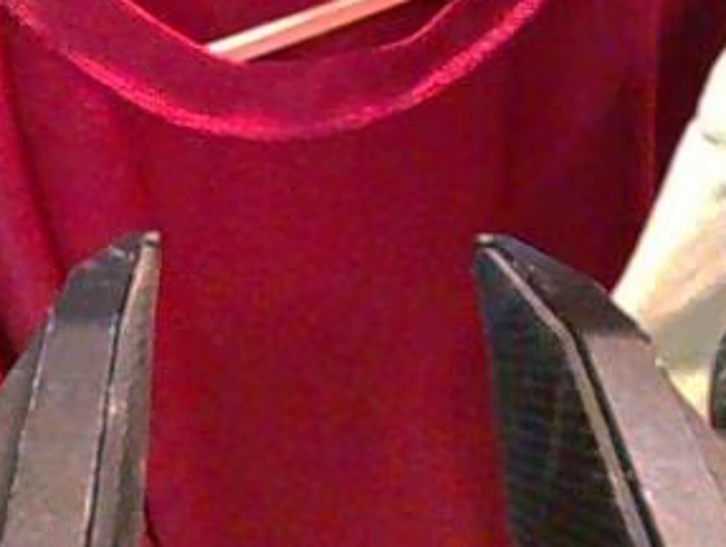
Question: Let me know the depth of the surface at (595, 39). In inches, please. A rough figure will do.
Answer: 9 in

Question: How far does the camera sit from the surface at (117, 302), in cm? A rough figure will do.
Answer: 9 cm

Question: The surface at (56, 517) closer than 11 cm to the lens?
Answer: yes

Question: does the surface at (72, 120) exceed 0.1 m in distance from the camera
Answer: yes

